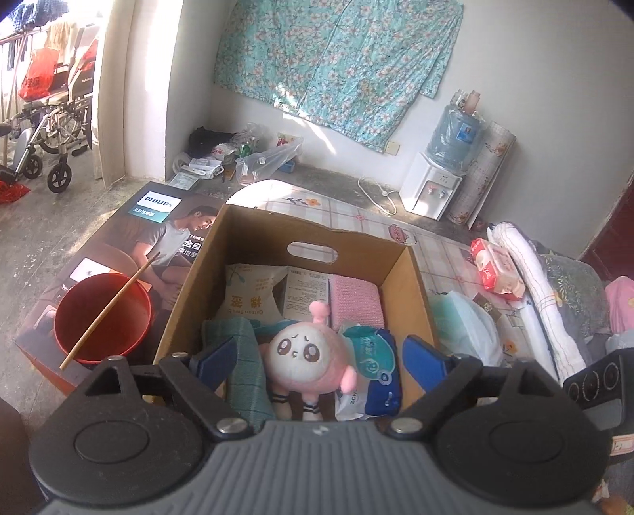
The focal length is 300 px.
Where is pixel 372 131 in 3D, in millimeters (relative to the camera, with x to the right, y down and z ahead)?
(334, -882, 1709)

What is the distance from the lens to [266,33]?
1276 millimetres

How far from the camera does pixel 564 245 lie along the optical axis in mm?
2143

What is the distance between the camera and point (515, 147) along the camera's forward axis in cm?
163.0

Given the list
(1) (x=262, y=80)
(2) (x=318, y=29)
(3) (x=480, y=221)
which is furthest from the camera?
(3) (x=480, y=221)

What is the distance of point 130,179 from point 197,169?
15.45 inches

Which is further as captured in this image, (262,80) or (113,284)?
(262,80)

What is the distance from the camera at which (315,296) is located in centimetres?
44.5

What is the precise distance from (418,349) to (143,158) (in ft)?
5.421

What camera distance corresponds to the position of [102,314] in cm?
30.7

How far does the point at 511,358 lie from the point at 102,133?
1787 millimetres

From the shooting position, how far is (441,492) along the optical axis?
0.039m

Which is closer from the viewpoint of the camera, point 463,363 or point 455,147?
point 463,363

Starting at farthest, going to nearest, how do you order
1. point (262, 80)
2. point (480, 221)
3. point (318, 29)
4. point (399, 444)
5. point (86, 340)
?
point (480, 221) > point (262, 80) > point (318, 29) > point (86, 340) > point (399, 444)

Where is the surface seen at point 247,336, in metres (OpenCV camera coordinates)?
(-0.083, 0.075, 0.328)

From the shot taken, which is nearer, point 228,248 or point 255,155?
point 228,248

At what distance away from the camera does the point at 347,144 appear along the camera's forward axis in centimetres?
180.2

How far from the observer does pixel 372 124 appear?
167.9 centimetres

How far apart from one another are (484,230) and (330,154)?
1279mm

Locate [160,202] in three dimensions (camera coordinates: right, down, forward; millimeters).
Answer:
(-376, -161, 615)

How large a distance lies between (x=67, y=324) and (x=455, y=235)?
2.023 meters

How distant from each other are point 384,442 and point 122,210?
2.352 ft

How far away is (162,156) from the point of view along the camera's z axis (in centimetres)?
129.2
